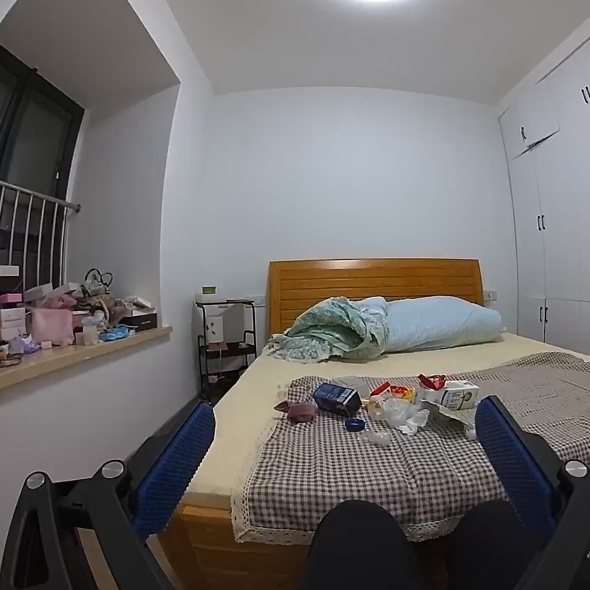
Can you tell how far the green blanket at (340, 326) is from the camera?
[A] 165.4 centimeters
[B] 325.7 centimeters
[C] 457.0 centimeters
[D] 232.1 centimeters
A
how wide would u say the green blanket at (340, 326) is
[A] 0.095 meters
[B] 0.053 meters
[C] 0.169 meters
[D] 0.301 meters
D
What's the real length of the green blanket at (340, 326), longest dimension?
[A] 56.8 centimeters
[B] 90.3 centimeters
A
